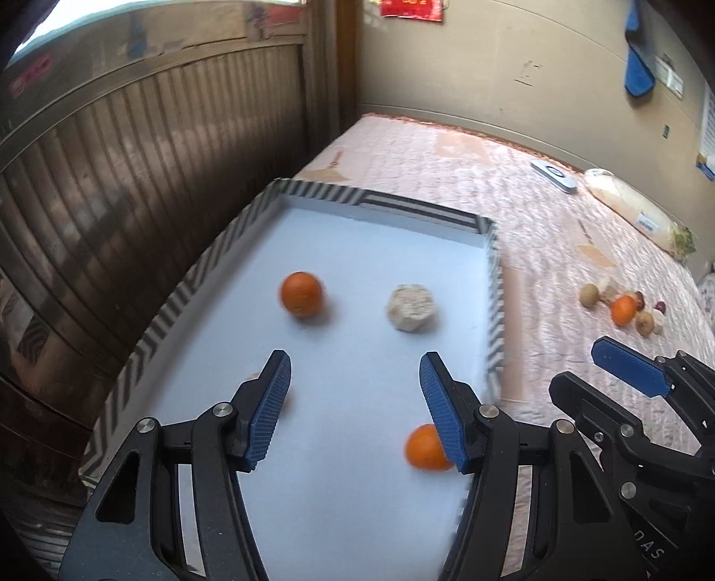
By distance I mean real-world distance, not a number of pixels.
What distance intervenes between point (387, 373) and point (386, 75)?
30.53 inches

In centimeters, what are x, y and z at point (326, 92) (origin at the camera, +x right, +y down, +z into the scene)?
(-6.9, -50.5, 56.3)

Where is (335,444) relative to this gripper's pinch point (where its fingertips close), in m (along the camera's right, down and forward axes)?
(-0.011, 0.056, 0.016)

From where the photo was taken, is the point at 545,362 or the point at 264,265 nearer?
the point at 545,362

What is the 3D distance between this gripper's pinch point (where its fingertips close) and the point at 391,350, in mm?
61

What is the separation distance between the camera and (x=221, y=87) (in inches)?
10.88

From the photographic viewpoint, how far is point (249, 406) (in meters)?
0.078

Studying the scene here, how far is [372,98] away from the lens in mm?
651

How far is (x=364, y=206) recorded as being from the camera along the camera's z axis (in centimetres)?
26.1

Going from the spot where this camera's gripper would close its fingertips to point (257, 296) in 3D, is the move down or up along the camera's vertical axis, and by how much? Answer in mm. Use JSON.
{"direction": "up", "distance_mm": 31}

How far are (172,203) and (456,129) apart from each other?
56.5 cm

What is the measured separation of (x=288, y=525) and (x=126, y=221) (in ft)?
1.024

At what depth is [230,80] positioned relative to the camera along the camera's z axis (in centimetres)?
28.3

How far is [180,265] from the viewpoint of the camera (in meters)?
0.318

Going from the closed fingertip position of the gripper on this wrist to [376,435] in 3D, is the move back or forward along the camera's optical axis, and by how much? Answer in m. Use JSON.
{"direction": "forward", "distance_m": 0.019}

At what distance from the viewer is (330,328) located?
19.7 cm

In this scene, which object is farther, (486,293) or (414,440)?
(486,293)

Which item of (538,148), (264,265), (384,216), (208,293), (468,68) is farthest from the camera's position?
(538,148)

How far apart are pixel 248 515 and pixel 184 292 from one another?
0.530 ft

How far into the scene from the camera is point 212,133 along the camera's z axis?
0.984 feet

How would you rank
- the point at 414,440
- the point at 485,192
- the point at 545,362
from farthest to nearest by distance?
the point at 485,192, the point at 545,362, the point at 414,440

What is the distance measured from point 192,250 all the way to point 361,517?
14.48 inches

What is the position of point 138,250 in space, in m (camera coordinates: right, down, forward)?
(-0.245, -0.048, 0.242)

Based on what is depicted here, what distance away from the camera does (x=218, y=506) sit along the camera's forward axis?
40mm

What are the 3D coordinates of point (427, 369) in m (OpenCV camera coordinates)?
(0.030, 0.032, 0.108)

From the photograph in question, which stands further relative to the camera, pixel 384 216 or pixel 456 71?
pixel 456 71

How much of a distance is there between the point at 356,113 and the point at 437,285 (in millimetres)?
702
